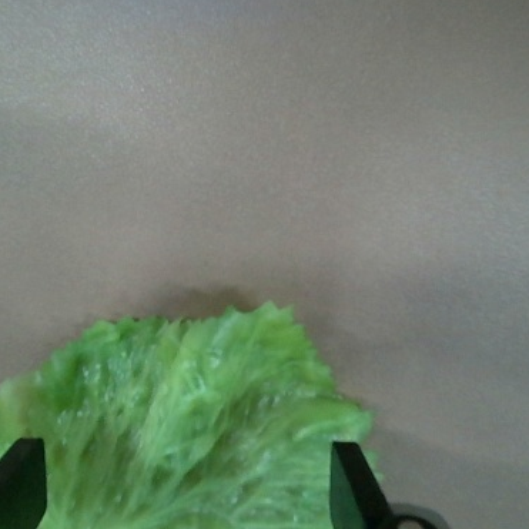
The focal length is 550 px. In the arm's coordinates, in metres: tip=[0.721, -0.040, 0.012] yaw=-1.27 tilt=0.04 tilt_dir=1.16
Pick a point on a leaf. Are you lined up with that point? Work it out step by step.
Leaf: at (181, 471)
Where the gripper would land: (192, 459)
Error right in the image ~ -0.003 m
Error up in the image ~ -0.002 m
Image right, in the arm's axes = (cos(yaw), sin(yaw)) = (cos(-1.27), sin(-1.27)) = (0.296, -0.955)
Image up, in the arm's axes = (-sin(yaw), cos(yaw)) = (0.955, 0.296)
Move = error right * image right + error up * image up = -0.003 * (0.296, -0.955) + (-0.002) * (0.955, 0.296) = (-0.003, 0.002) m
New position = tip + move = (0.721, -0.040) + (-0.003, 0.002) = (0.718, -0.038) m
Distance to move = sqrt((-0.003)**2 + 0.002**2) = 0.004 m
Lined up (within 0.02 m)? 0.004 < 0.02, so yes
